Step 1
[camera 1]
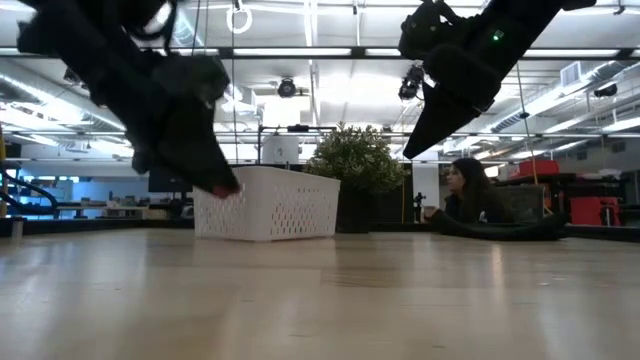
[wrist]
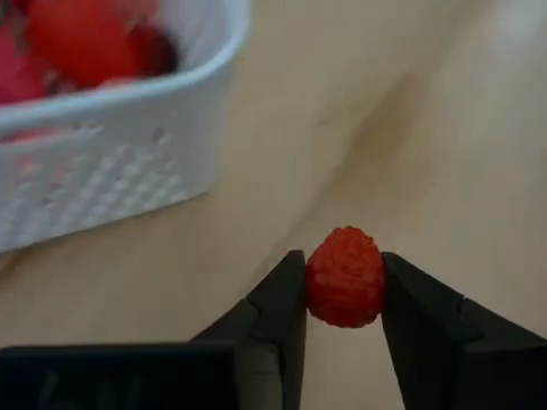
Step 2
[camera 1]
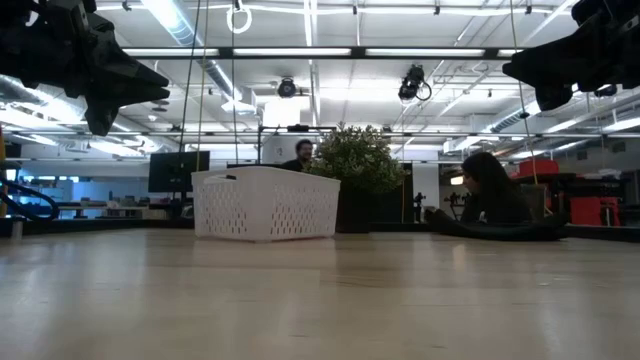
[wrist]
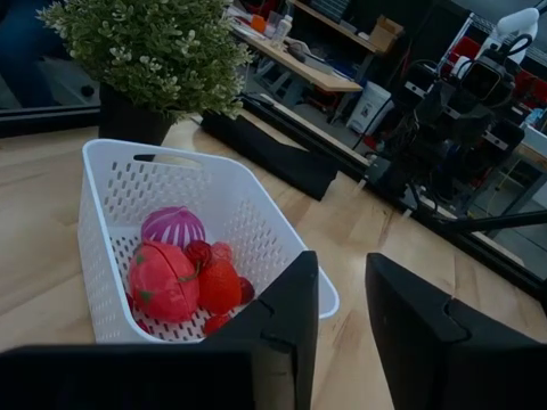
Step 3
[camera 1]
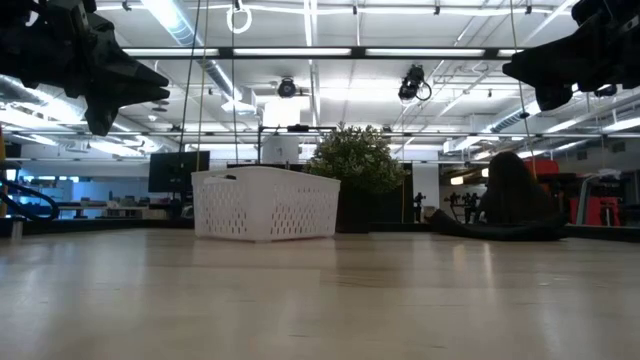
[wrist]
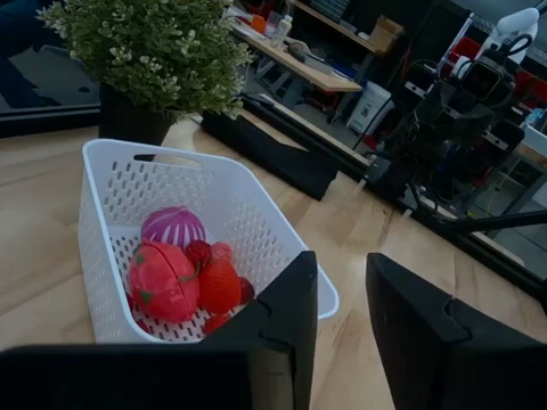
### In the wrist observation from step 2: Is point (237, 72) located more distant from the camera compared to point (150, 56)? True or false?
True

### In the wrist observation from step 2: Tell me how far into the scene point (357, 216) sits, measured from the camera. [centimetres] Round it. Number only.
61

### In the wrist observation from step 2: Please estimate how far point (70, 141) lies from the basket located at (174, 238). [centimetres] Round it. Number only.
21

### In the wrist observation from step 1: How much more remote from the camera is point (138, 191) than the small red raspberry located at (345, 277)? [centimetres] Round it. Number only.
4

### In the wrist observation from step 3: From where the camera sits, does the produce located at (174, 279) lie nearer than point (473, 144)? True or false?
True

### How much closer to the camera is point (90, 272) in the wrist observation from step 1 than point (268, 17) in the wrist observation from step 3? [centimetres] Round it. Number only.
225

